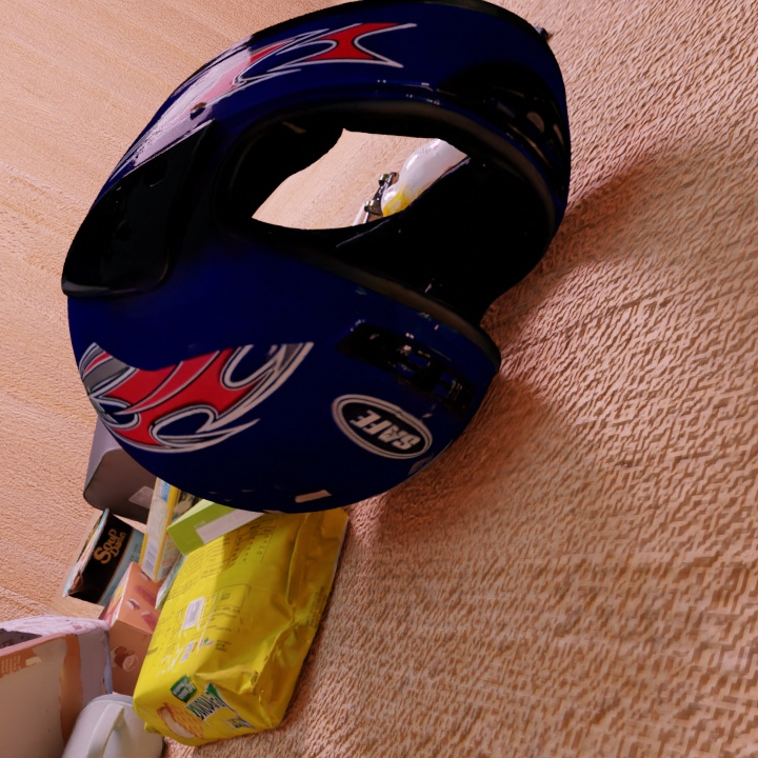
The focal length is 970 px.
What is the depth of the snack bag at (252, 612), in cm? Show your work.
Endpoints: (275, 514), (194, 746)
Actual size ~ 18.3 cm
Size in pixels = sqrt((275 - 194)**2 + (746 - 514)**2) = 246 px
Depth = focal length * actual size / size in pixels = 970 * 18.3 / 246 = 72.2 cm
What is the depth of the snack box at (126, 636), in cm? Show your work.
Endpoints: (149, 577), (111, 689)
Actual size ~ 12.4 cm
Size in pixels = sqrt((149 - 111)**2 + (689 - 577)**2) = 118 px
Depth = focal length * actual size / size in pixels = 970 * 12.4 / 118 = 101.9 cm
